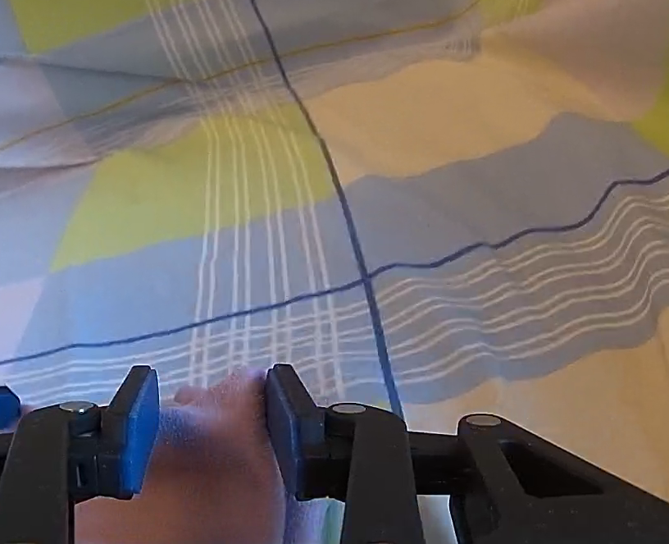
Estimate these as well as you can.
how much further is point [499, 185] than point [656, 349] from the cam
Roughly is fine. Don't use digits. Ten centimetres
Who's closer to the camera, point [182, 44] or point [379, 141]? Point [379, 141]
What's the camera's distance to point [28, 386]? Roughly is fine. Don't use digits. Twenty-five centimetres
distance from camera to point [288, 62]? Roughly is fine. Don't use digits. Forty-six centimetres
